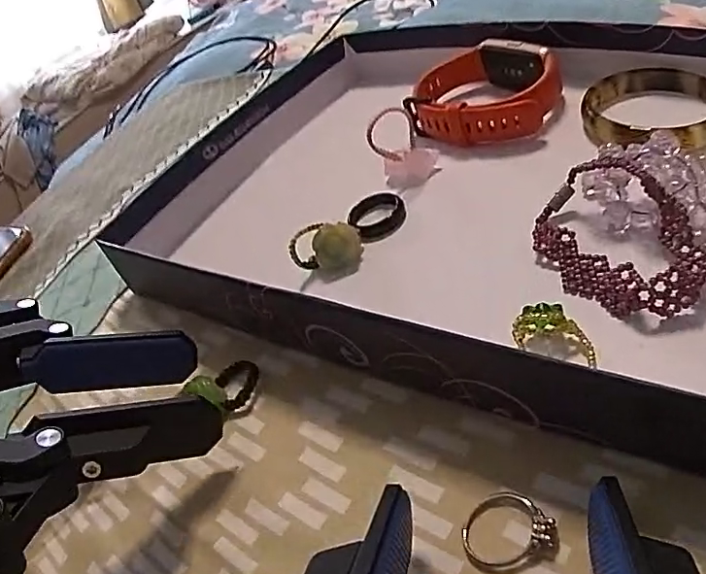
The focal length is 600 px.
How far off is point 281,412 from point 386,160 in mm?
116

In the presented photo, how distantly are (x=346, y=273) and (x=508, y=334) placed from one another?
0.227 ft

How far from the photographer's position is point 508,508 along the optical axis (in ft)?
0.416

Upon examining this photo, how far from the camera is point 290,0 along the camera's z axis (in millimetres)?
1045

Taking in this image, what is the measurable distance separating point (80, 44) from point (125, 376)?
2.588 meters

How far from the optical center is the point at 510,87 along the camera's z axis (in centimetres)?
26.9

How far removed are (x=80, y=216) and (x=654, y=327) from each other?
35.6 cm

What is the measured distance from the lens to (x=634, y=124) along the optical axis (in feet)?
0.708

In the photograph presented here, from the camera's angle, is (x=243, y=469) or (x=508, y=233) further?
(x=508, y=233)

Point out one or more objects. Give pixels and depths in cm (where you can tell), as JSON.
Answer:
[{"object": "thin gold ring", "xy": [509, 529]}, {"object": "dark blue tray", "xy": [688, 424], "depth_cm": 10.1}]

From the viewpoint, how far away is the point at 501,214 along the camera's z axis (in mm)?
203

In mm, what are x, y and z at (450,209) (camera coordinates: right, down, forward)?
(35, -29, 217)

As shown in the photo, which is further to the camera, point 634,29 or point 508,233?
point 634,29

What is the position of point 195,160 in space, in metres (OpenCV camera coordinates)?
(-0.078, -0.061, 0.281)

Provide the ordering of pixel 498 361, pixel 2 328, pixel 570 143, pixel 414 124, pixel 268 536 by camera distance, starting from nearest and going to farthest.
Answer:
pixel 498 361 → pixel 268 536 → pixel 2 328 → pixel 570 143 → pixel 414 124

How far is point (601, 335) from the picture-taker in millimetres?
151

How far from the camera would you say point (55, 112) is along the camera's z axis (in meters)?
1.950

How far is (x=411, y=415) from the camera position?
6.20 inches
